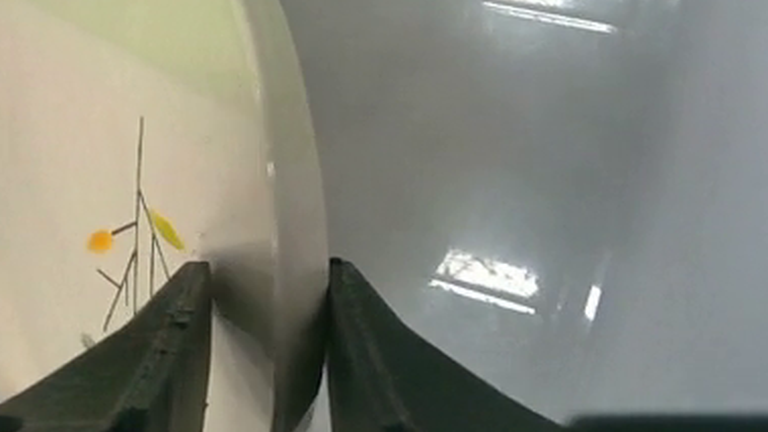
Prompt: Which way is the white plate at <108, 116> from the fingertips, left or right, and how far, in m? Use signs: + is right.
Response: -0.038

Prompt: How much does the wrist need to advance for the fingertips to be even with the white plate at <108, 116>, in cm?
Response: 5.0

